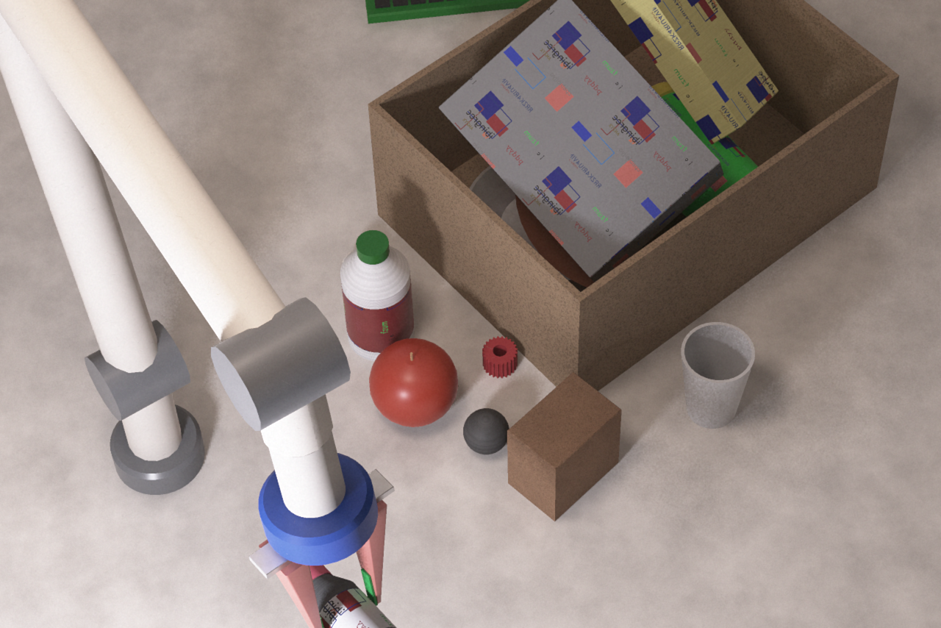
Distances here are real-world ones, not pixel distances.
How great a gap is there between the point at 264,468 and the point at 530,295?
11.58 inches

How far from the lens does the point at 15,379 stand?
2154 mm

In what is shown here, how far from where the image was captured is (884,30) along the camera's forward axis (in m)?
2.385

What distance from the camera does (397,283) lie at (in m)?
2.077

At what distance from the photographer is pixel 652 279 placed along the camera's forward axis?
6.733 feet

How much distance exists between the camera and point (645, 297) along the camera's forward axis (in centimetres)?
206.8

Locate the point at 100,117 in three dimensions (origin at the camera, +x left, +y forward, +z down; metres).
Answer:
(0.254, 1.553, -0.135)

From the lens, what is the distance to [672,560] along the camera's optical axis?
2026mm

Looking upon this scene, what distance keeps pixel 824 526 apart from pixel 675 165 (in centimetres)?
35.3

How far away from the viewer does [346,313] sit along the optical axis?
2123 millimetres

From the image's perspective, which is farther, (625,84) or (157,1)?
(157,1)

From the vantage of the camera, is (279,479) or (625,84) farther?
(625,84)

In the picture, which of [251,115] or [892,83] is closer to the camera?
[892,83]

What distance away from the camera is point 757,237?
214.8cm

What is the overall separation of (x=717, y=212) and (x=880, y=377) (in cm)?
23.8

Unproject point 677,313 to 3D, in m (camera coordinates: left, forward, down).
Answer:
(-0.196, 2.138, 0.000)

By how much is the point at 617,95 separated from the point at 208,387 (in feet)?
1.556
